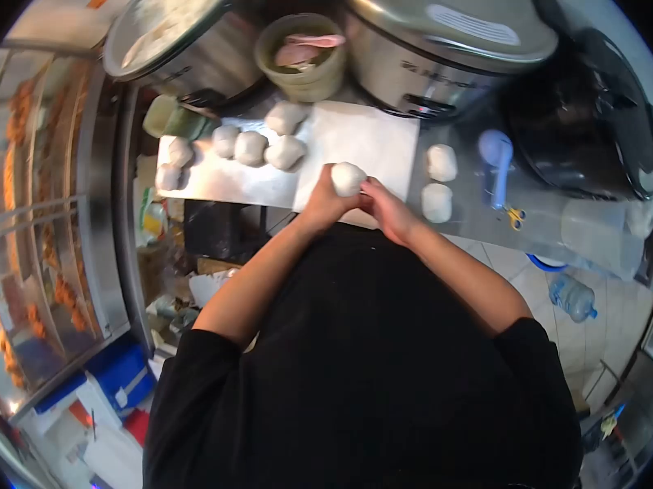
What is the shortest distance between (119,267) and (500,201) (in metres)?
1.27

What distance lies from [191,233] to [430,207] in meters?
1.07

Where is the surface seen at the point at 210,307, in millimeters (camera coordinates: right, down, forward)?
(-174, 94, 341)

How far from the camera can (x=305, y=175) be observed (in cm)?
59.1

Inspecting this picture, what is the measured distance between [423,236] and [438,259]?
0.144 ft

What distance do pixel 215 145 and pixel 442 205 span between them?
1.870ft

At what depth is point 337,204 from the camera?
427 millimetres

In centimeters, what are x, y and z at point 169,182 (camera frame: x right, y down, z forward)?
(-44.4, -18.0, 59.8)

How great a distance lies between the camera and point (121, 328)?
29.49 inches

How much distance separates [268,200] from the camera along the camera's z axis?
0.62m

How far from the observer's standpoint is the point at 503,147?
1.561 ft

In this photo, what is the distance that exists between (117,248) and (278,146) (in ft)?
2.42

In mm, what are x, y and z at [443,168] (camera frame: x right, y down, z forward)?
(256, -168, 490)

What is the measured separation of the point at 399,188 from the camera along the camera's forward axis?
1.869 feet

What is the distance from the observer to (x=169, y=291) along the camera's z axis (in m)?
1.41

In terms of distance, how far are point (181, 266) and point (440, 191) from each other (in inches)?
62.48

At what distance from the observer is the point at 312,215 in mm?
422

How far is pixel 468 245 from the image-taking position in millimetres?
1413
